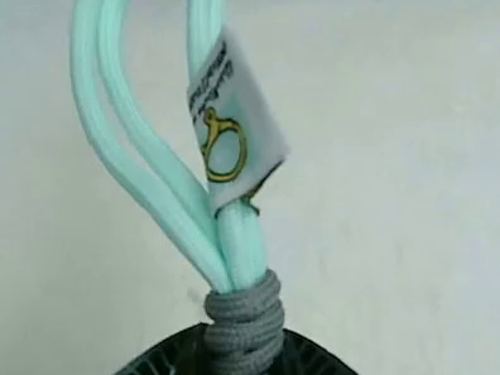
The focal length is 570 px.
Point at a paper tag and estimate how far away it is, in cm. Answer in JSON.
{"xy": [243, 144], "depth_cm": 11.6}
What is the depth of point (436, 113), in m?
0.31
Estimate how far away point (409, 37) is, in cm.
32.2
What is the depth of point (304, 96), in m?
0.32
